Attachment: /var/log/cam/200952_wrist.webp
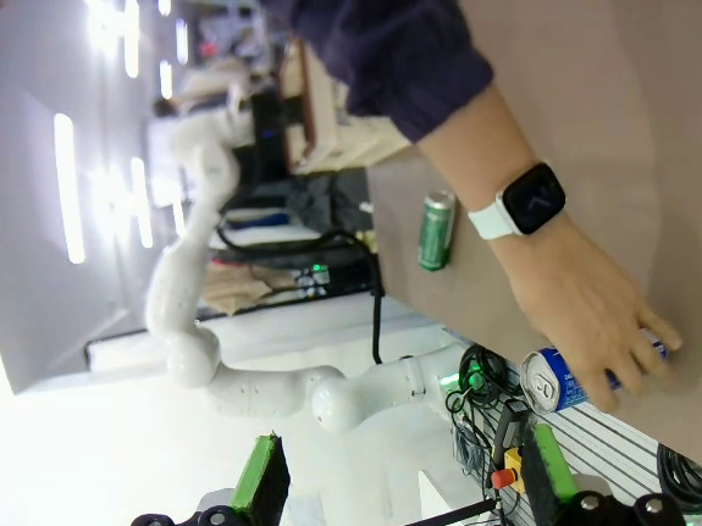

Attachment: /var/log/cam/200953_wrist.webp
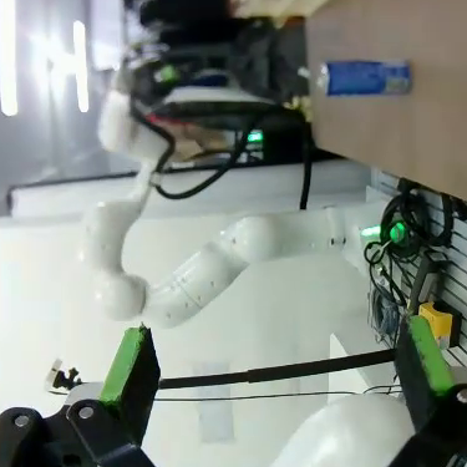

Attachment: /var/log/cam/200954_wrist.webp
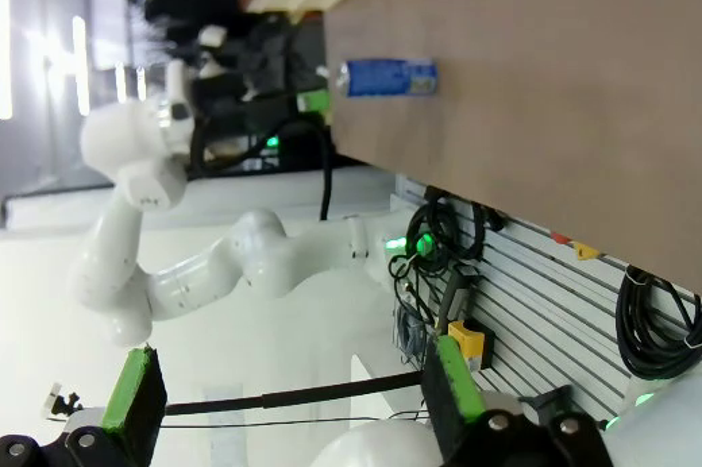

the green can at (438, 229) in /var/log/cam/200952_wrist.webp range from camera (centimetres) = 69
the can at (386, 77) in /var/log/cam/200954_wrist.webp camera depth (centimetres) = 61
